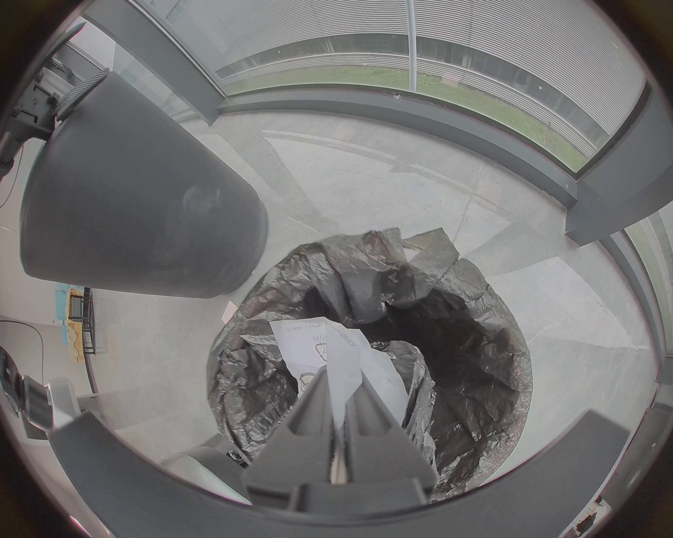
Is point 190,144 set back farther from the camera than point 365,180?
No.
From the camera's point of view, is point 180,229 more than 8 cm away?
Yes.
Tell me the distance between the camera and point 266,175. Use a full sentence.
The estimated depth of point 266,175 from the camera is 41.1 cm.
I wonder if point 274,170 is further away from the camera than point 460,236.
Yes.
